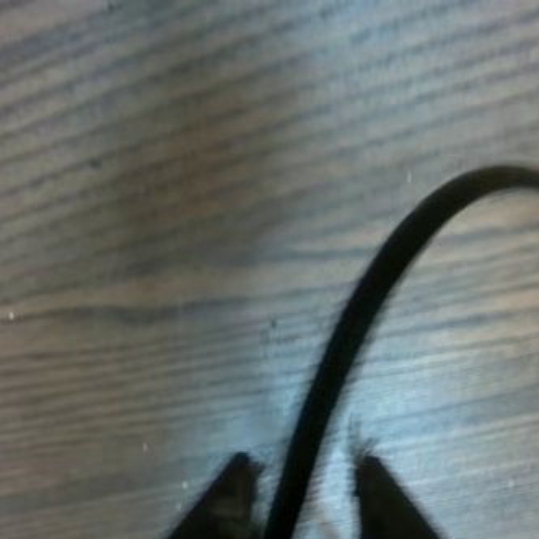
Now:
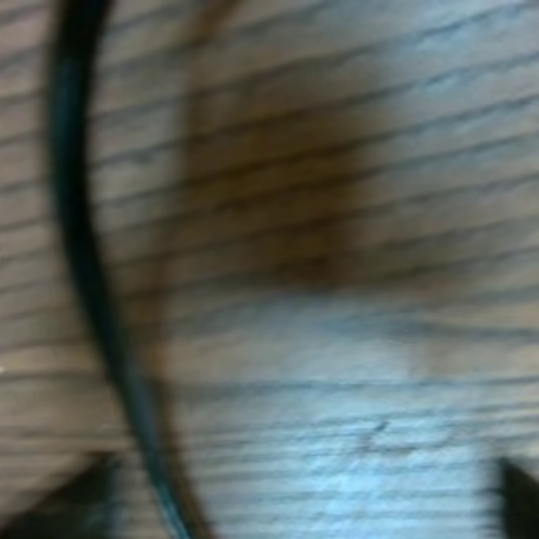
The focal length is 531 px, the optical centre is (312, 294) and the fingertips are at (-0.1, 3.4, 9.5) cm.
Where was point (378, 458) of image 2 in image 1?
[275, 346]
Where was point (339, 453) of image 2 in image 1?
[250, 345]
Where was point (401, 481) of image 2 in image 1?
[292, 361]
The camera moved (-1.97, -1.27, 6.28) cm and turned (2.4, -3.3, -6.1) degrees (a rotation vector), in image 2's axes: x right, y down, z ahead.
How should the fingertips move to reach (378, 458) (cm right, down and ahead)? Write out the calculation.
Same point in image 1: (275, 346)
Lens distortion: small
With the camera's turn undone = (275, 346) rotated by (-2.4, 3.3, 6.1) degrees = (299, 366)
Disparity in y = 366 − 458 = -92 px
Pixels from centre = 366 − 294 = 72 px
Depth = (focal length × move down − pixels from centre × move ahead) / disparity = (531 × (-1.27) − 72 × 6.28) / (-92) = (-674.37 − 452.16) / (-92) = -1126.53 / (-92) = 12.2 cm
Right of the camera = (x − centre x) × depth / focal length = (378 − 312) × 12.2 / 531 = 1.5 cm
Down from the camera = (y − centre y) × depth / focal length = (458 − 294) × 12.2 / 531 = 3.8 cm
Offset = (right, down, depth) − fingertips = (1.5, 3.8, 12.2) − (-0.1, 3.4, 9.5) = (1.6, 0.4, 2.7) cm
Between the fingers? no
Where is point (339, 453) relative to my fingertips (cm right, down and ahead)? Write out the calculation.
Same point in image 1: (250, 345)
Lens distortion: small
With the camera's turn undone = (250, 345) rotated by (-2.4, 3.3, 6.1) degrees = (274, 362)
Disparity in y = 362 − 453 = -91 px
Pixels from centre = 362 − 294 = 68 px
Depth = (focal length × move down − pixels from centre × move ahead) / disparity = (531 × (-1.27) − 68 × 6.28) / (-91) = (-674.37 − 427.04) / (-91) = -1101.41 / (-91) = 12.1 cm
Right of the camera = (x − centre x) × depth / focal length = (339 − 312) × 12.1 / 531 = 0.6 cm
Down from the camera = (y − centre y) × depth / focal length = (453 − 294) × 12.1 / 531 = 3.6 cm
Offset = (right, down, depth) − fingertips = (0.6, 3.6, 12.1) − (-0.1, 3.4, 9.5) = (0.7, 0.2, 2.6) cm
Between the fingers? no
